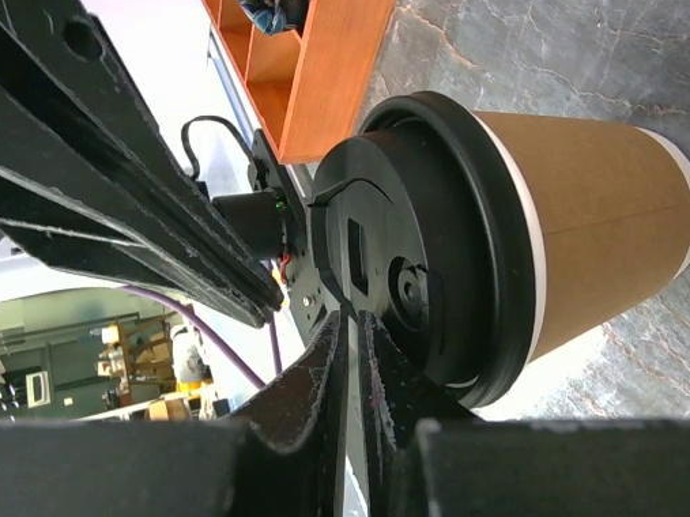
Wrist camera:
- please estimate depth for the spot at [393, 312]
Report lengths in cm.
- Somewhere near 13.4 centimeters.
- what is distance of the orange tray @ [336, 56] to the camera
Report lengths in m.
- Estimated at 0.315 meters.
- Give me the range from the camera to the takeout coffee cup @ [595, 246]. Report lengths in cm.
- About 12.9 centimeters.
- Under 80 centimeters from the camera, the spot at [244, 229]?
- yes
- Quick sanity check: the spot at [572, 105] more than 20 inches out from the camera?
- no
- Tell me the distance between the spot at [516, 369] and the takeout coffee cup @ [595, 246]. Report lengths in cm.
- I get 3.7 centimeters.
